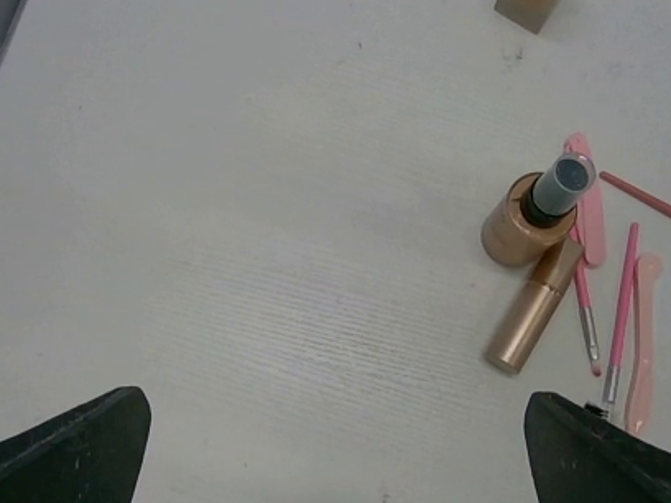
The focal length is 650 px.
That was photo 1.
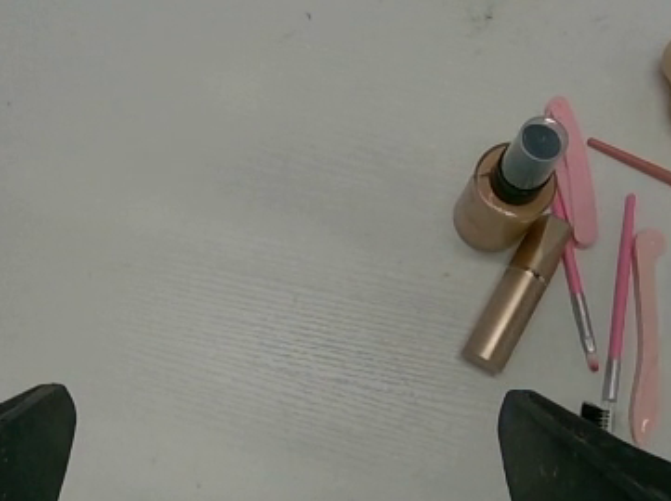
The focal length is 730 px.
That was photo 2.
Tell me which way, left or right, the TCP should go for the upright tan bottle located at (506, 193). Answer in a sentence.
Aligning the TCP with the upright tan bottle located at (506, 193) requires a shift to the right.
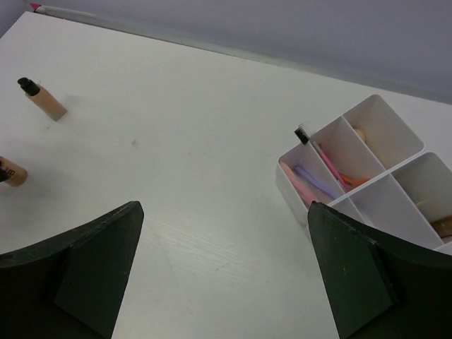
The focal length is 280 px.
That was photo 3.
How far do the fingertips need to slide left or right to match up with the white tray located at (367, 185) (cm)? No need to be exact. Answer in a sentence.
For the fingers to line up with the white tray located at (367, 185), the hand should shift 17 cm right.
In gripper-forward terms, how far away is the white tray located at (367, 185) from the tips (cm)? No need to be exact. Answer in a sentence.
The remaining forward travel before the fingers are even with the white tray located at (367, 185) is 12 cm.
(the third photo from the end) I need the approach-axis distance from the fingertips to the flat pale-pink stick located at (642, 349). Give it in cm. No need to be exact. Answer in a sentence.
The axial distance from the jaws to the flat pale-pink stick located at (642, 349) is 14 cm.
